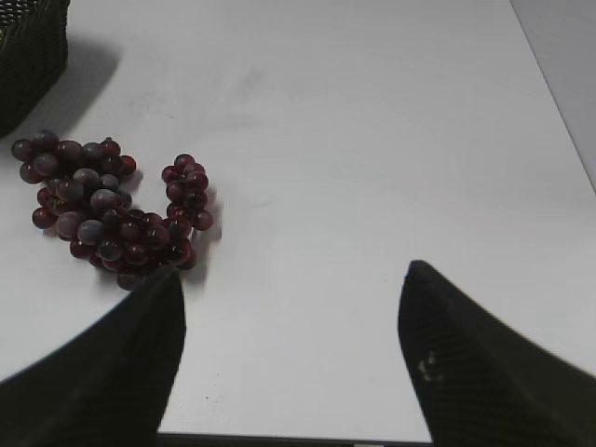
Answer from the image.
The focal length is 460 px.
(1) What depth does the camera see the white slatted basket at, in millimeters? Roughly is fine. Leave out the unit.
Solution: Not in this picture
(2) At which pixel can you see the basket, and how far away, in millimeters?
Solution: (28,47), 414 mm
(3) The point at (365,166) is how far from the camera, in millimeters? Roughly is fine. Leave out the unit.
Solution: 445
